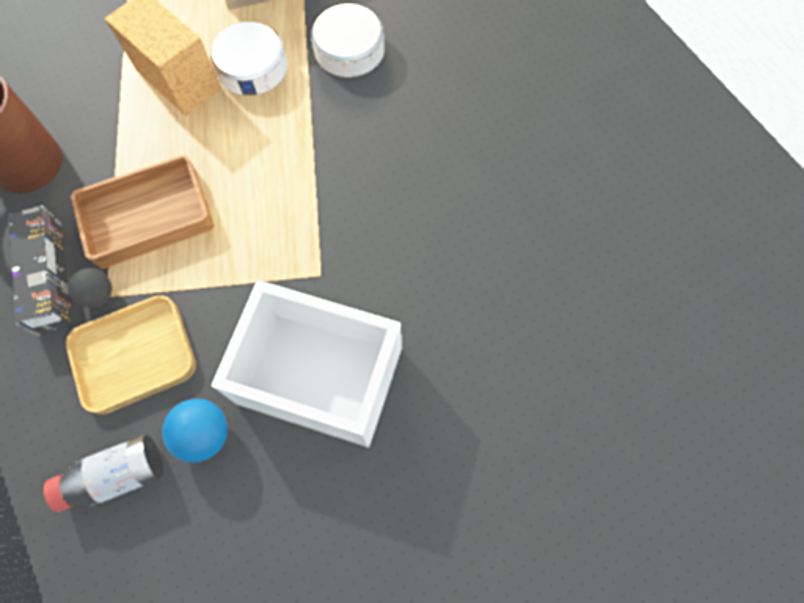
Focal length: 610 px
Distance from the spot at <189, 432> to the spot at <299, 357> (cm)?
12.6 cm
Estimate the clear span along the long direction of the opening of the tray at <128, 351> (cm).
10.6 cm
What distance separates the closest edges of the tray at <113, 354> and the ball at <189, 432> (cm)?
3.3 cm
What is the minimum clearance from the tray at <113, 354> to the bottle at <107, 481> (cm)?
4.2 cm
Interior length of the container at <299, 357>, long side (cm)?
12.1 cm
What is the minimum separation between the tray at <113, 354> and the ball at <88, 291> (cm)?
1.3 cm
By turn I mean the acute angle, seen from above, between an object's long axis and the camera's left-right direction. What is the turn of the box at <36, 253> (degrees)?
74°
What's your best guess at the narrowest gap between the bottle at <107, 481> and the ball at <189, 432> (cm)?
1.6 cm
